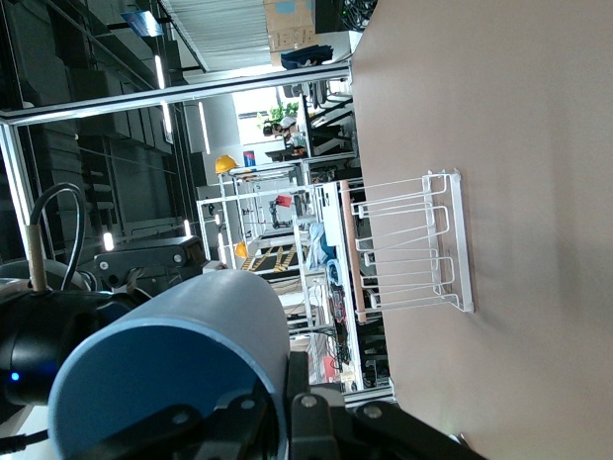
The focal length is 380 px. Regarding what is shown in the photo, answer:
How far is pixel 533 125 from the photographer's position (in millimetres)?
405

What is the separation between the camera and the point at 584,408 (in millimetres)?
391

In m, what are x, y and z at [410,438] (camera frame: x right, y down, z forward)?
(0.027, 0.054, 0.097)

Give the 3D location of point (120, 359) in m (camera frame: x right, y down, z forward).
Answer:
(-0.077, 0.054, 0.159)

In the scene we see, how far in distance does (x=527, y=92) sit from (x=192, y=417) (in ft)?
1.477

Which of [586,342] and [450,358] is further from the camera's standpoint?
[450,358]

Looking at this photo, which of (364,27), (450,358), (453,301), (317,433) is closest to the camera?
(317,433)

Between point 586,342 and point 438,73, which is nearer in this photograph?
point 586,342

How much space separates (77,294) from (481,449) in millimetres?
731

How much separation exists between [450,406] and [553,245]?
556 mm

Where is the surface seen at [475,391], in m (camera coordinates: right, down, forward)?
(0.302, 0.289, 0.675)

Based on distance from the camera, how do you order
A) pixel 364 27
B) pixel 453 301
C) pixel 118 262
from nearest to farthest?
pixel 118 262, pixel 453 301, pixel 364 27

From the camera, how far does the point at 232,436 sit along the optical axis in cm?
9.6

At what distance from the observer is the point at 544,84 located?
1.242ft

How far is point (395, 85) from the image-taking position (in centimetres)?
85.2

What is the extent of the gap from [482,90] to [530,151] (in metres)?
0.125

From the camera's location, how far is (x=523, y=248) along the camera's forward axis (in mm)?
458

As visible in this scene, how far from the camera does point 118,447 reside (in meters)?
0.097

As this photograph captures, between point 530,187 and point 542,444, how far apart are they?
0.332 m

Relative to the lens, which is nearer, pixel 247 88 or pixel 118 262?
pixel 118 262

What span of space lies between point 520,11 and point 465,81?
14.2 cm

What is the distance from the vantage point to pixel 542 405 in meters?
0.467

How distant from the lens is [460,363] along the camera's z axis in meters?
0.727
